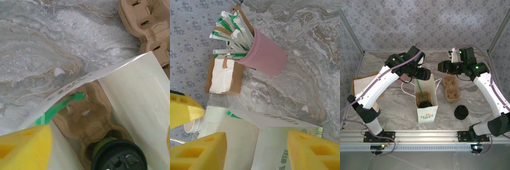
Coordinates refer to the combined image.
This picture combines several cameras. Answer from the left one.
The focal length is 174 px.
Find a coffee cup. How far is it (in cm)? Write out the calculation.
Location: (119, 160)
Edge pixels: (92, 156), (144, 156)
Span in pixels = 144 − 92 = 52 px
Actual span ≈ 8.0 cm
Distance = focal length × actual span ÷ span in pixels = 174 × 8.0 ÷ 52 = 26.8 cm
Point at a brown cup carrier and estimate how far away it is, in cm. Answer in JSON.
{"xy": [89, 113], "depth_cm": 36.1}
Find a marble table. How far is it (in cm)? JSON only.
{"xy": [52, 16], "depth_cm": 36.8}
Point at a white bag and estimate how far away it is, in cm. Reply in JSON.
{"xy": [140, 91], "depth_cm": 18.8}
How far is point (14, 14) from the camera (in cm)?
35.1
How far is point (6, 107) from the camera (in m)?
0.340
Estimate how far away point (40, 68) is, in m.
0.358
